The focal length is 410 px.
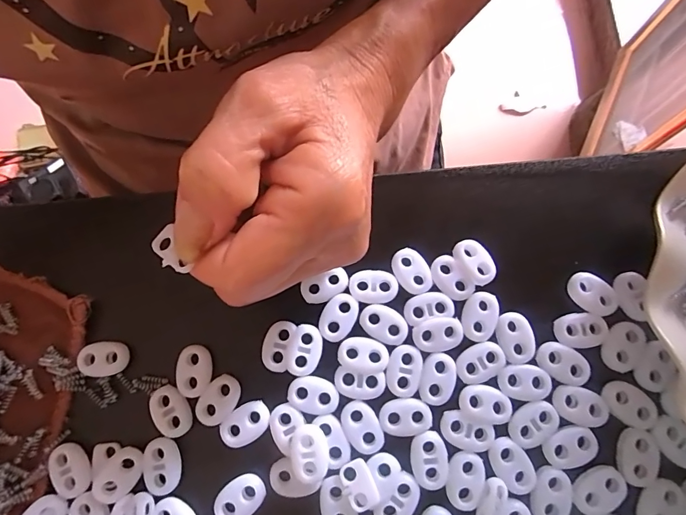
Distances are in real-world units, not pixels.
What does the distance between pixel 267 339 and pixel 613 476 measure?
156mm

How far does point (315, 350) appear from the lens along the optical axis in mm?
184

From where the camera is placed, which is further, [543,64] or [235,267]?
[543,64]

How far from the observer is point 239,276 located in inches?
5.10

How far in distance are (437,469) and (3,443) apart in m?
0.189

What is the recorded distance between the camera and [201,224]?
131 millimetres

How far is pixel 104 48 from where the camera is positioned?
0.594 ft

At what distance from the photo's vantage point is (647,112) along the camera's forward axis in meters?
0.712

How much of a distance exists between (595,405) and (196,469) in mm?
174

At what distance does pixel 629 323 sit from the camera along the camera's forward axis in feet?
0.600

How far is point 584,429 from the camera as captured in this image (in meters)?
0.175

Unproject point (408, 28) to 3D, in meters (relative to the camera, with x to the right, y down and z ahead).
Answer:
(0.029, -0.100, 0.180)

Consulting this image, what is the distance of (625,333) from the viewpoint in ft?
0.592

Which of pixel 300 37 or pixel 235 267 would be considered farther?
pixel 300 37

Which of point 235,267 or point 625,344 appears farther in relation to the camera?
point 625,344

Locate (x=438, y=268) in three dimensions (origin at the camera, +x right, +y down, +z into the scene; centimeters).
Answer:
(4.4, 0.5, 19.0)

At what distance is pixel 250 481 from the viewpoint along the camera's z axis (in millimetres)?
175

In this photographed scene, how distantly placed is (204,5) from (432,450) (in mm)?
213

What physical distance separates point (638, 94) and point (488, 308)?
802 millimetres

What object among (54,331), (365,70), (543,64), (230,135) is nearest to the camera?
(230,135)

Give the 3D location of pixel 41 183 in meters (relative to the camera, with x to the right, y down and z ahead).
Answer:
(-0.465, -0.114, 0.634)

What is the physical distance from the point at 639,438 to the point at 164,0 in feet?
0.888

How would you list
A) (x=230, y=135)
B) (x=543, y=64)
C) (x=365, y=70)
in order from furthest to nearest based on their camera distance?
(x=543, y=64), (x=365, y=70), (x=230, y=135)
